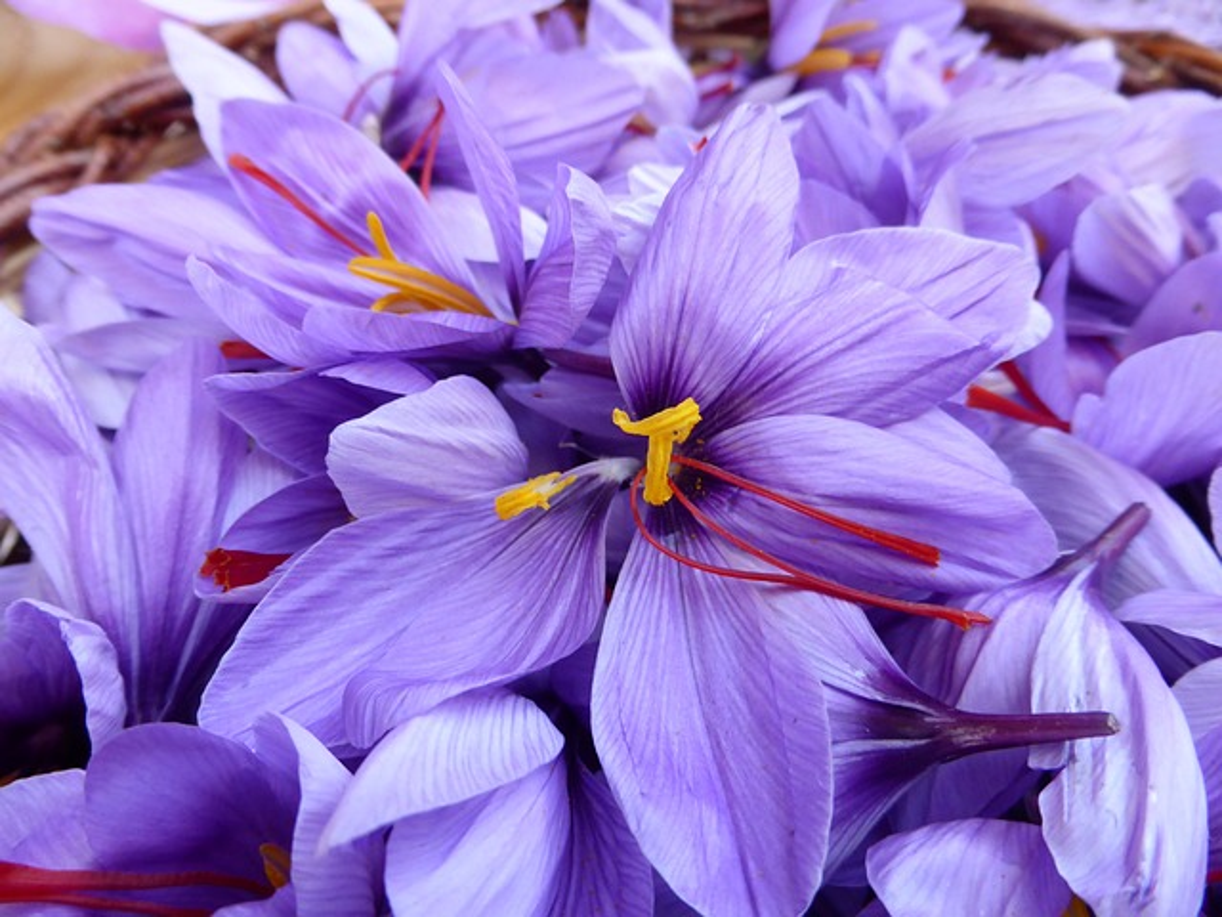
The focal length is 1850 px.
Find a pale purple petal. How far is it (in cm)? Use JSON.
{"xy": [1125, 772], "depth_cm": 14.6}
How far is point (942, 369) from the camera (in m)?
0.148
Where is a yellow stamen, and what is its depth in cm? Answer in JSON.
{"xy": [409, 281], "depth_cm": 17.3}
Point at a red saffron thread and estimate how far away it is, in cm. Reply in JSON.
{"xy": [789, 570], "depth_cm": 14.7}
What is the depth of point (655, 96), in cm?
21.8
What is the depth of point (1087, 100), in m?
0.191
